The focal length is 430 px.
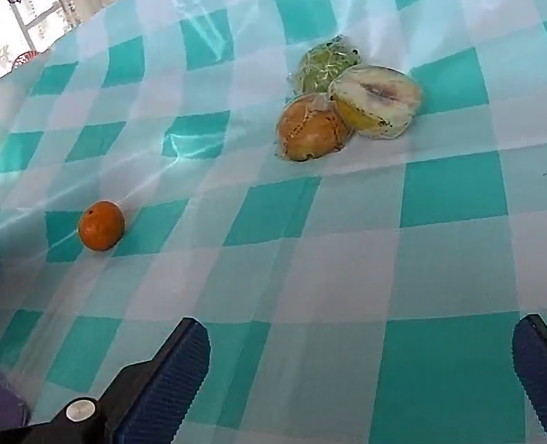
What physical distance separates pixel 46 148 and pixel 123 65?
12.9cm

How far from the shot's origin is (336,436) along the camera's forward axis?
0.476 feet

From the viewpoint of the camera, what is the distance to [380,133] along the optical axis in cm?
26.4

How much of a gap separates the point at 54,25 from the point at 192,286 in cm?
134.8

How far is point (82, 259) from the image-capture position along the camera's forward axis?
0.344 metres

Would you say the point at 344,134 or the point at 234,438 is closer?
the point at 234,438

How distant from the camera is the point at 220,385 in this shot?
0.187 m

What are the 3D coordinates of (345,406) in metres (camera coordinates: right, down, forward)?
(0.026, 0.072, 0.153)

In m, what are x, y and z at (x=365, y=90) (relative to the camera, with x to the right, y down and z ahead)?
(0.059, -0.088, 0.268)

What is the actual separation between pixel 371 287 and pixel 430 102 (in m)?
0.163

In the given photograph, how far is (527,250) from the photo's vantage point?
6.42 inches

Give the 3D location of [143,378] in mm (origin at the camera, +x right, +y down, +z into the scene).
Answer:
(-30, 34, 88)

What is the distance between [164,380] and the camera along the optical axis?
0.091 meters

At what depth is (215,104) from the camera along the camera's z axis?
15.53 inches

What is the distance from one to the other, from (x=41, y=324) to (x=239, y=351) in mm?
202

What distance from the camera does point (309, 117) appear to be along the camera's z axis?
286 mm

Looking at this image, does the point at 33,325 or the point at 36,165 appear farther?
the point at 36,165

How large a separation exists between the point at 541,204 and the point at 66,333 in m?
0.310

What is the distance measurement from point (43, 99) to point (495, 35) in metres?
0.485

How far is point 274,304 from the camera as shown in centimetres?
21.0

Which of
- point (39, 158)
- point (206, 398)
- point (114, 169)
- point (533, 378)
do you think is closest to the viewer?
point (533, 378)

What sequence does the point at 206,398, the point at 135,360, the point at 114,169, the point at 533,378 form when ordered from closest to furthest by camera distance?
the point at 533,378 < the point at 206,398 < the point at 135,360 < the point at 114,169

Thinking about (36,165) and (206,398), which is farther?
(36,165)
